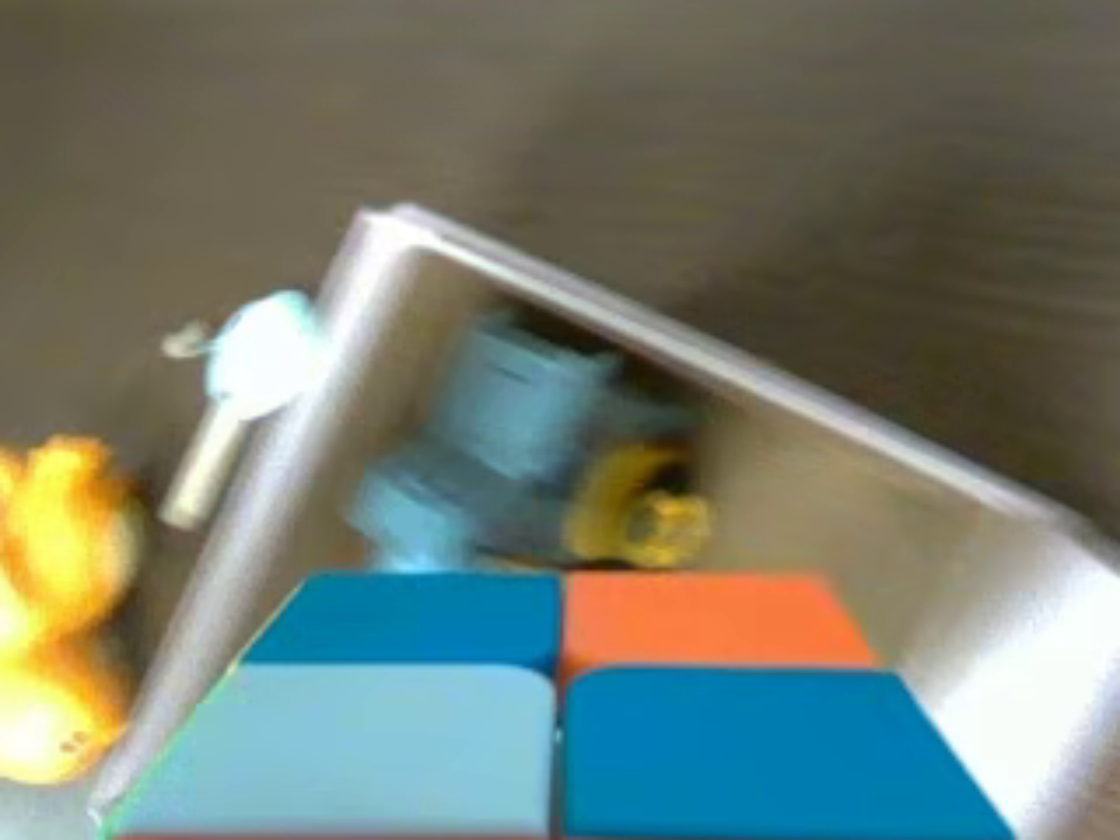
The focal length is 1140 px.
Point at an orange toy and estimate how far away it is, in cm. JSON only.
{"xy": [36, 561], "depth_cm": 48.2}
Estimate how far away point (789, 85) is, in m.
0.346
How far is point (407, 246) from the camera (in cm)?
29.5
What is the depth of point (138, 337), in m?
0.562
